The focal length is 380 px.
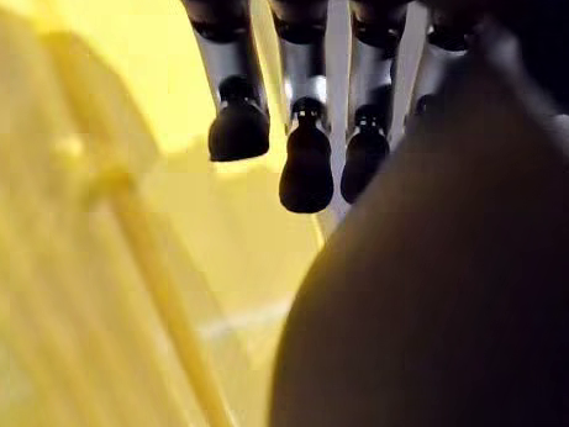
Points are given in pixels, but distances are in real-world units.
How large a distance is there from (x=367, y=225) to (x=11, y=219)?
164 millimetres

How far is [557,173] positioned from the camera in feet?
0.126

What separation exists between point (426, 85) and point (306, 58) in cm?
3.9

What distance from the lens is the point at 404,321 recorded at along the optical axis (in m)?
0.059

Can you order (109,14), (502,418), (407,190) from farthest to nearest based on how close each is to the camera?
(109,14)
(407,190)
(502,418)

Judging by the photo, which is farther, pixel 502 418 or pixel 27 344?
pixel 27 344

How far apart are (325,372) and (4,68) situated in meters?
0.164

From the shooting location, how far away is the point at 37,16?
0.152m

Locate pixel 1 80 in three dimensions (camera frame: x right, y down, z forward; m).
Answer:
(-0.105, -0.050, 0.159)

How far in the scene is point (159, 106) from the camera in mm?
173

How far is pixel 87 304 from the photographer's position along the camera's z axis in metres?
0.189

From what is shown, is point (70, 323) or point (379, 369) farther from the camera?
point (70, 323)

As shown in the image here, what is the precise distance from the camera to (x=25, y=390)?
0.177 metres

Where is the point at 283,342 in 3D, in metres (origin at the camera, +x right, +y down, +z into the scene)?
(0.000, 0.029, 0.087)

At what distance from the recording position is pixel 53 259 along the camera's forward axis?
0.183 m

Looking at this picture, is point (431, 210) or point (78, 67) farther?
point (78, 67)

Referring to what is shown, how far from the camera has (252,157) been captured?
0.395 feet

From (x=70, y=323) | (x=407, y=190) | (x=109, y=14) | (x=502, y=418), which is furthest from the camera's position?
(x=70, y=323)

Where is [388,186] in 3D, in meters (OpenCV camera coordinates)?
(0.019, -0.005, 0.069)

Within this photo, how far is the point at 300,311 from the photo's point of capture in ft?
0.277

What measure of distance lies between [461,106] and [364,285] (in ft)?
0.113

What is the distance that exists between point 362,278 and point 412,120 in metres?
0.036

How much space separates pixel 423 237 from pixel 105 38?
0.150 metres
